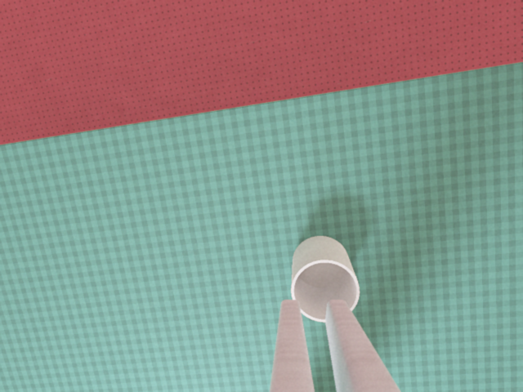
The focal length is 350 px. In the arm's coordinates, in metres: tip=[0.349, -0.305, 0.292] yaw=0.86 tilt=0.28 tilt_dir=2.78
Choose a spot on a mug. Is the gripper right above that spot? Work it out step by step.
Mug: pixel (322, 277)
Going straight down, the gripper lands at: (301, 172)
Offset right in the picture ≈ 0.033 m
Offset up in the picture ≈ -0.153 m
Picture right, in the arm's axes = (cos(yaw), sin(yaw)) = (cos(0.86), sin(0.86)) = (0.652, 0.758)
Picture up, in the arm's axes = (-sin(yaw), cos(yaw)) = (-0.758, 0.652)
Move = offset right · picture right + offset up · picture up = 0.033 · (0.652, 0.758) + (-0.153) · (-0.758, 0.652) = (0.137, -0.075) m
Goal = tip + move = (0.349, -0.305) + (0.137, -0.075) = (0.486, -0.380) m
Distance to move = √(0.137² + (-0.075)²) = 0.156 m
Lined up (within 0.02 m)? 0.156 ≥ 0.02, so no
